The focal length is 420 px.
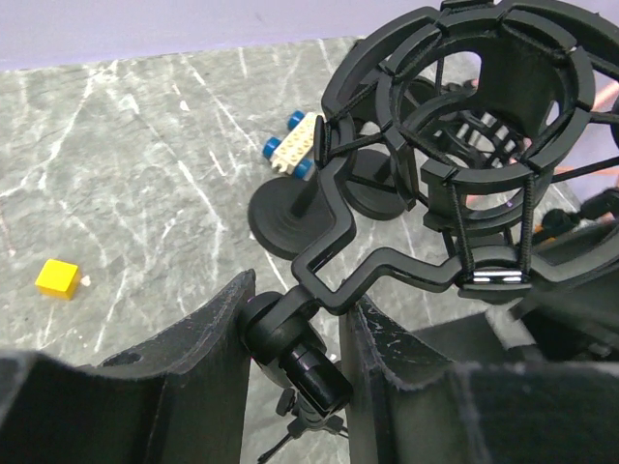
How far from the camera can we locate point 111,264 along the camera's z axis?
41.4cm

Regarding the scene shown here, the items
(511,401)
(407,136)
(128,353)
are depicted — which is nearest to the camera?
(511,401)

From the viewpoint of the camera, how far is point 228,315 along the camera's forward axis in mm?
103

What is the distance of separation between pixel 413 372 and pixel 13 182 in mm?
475

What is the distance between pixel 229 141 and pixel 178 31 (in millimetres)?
166

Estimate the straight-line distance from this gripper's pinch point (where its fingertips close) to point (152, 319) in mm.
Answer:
301

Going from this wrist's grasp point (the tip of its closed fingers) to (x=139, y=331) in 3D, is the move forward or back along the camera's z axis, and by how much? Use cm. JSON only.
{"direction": "forward", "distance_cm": 24.5}

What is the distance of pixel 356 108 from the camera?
0.423ft

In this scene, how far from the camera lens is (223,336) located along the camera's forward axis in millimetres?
95

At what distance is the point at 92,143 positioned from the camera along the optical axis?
46.7 cm

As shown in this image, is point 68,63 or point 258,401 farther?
point 68,63

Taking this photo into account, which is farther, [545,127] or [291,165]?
[291,165]

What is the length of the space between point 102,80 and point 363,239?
0.38 m

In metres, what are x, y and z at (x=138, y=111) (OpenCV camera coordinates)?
(-0.207, -0.146, 0.508)

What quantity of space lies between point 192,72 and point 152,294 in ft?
1.03

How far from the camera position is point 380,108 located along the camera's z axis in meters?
0.11

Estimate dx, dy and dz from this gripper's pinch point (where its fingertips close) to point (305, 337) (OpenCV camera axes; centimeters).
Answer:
(0.2, 1.1, -3.4)

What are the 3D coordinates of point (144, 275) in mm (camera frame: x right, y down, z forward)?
(-165, 44, 420)

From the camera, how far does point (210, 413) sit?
8.4cm

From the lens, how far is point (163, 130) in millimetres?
508

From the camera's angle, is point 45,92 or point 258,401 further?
point 45,92

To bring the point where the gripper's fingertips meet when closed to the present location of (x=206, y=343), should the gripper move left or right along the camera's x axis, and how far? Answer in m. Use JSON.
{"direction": "left", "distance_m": 0.018}

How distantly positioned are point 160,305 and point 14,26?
0.34m

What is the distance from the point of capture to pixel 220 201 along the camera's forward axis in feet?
1.60

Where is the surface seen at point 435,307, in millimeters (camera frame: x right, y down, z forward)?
(160, 96, 525)

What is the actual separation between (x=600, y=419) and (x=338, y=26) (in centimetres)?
76.0

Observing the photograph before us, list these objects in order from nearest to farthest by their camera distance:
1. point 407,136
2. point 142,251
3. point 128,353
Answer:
point 128,353
point 407,136
point 142,251
